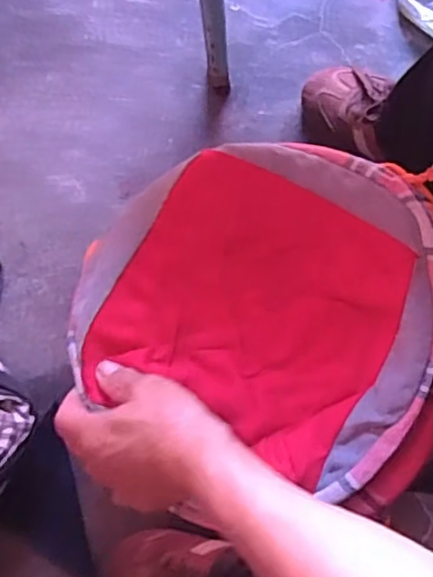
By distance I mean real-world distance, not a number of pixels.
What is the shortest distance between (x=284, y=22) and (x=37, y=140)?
1.117 ft

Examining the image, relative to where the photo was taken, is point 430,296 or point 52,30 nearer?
point 430,296

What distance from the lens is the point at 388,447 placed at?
443 mm

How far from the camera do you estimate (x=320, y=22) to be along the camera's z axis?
78.1 centimetres

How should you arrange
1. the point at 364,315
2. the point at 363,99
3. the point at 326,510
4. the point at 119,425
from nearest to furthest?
the point at 326,510, the point at 119,425, the point at 364,315, the point at 363,99

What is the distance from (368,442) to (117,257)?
0.711 feet

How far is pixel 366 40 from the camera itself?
0.77 metres

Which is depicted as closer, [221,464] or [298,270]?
[221,464]

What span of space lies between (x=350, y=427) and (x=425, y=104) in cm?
28.1

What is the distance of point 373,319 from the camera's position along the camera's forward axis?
45.6 centimetres

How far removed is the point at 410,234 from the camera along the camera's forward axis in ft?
1.47

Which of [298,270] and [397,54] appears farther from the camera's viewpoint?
[397,54]

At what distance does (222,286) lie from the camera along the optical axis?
1.573 feet

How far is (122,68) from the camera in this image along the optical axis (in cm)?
80.9

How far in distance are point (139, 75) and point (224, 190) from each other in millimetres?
396

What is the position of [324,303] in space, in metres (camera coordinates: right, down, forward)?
(0.079, 0.010, 0.465)

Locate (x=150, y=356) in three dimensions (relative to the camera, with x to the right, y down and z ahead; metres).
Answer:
(-0.044, 0.045, 0.471)

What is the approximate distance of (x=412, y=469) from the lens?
44.9 centimetres

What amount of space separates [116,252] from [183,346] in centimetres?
8.2

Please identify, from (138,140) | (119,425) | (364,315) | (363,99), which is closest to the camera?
(119,425)

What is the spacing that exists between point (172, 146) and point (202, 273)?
1.137ft

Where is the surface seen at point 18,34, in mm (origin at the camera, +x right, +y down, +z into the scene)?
(-252, -329, 833)

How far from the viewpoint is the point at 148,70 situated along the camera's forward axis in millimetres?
803
